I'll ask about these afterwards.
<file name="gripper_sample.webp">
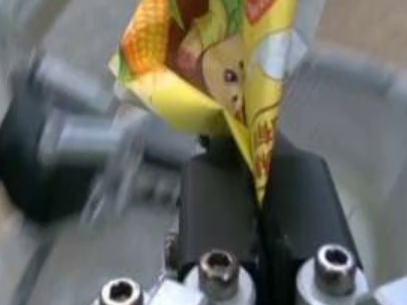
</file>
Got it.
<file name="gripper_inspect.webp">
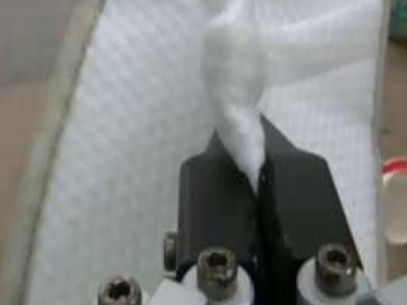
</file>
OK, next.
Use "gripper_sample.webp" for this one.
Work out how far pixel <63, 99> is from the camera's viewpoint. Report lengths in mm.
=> 204 millimeters
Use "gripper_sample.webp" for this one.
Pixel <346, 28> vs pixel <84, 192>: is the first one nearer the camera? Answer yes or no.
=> no
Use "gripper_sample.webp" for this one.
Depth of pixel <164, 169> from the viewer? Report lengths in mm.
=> 232 millimeters
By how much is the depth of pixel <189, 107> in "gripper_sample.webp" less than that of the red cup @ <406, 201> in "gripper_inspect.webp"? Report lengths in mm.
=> 652 millimeters
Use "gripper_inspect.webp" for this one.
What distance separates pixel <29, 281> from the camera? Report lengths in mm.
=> 143 millimeters
